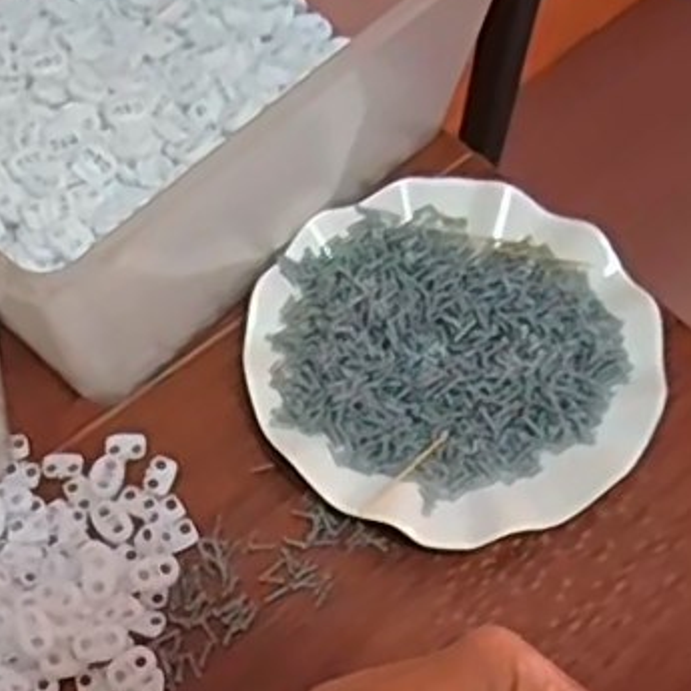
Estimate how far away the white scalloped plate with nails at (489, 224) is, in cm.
52.6
